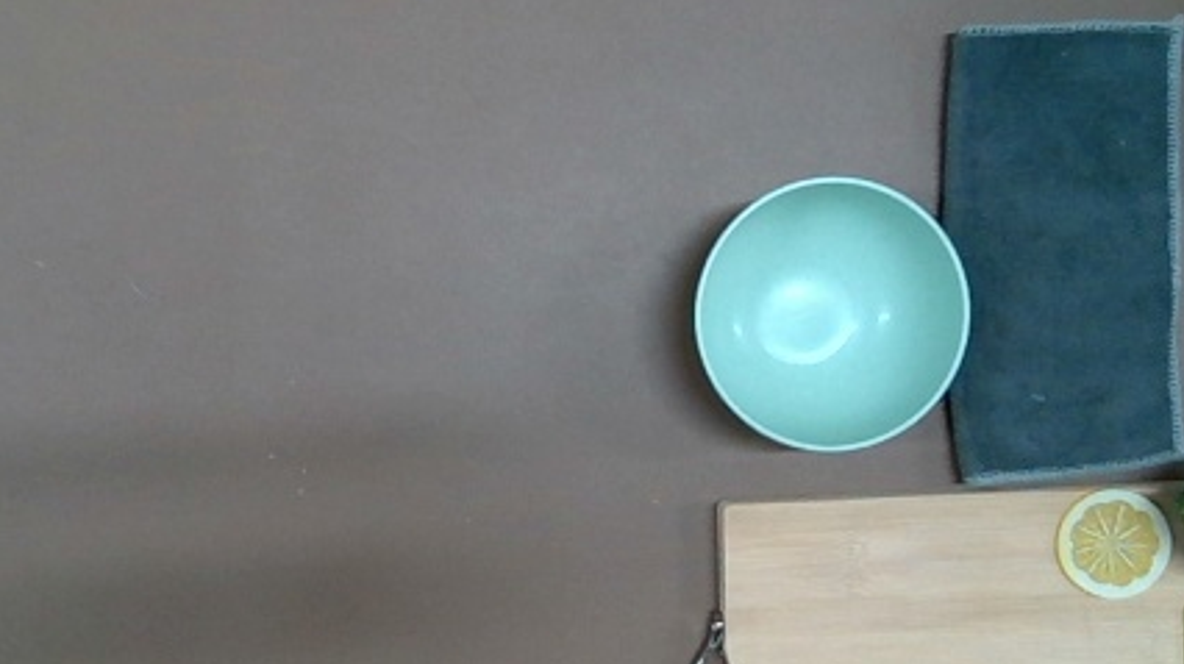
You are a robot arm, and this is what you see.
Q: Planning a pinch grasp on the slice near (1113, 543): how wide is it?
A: approximately 0.060 m
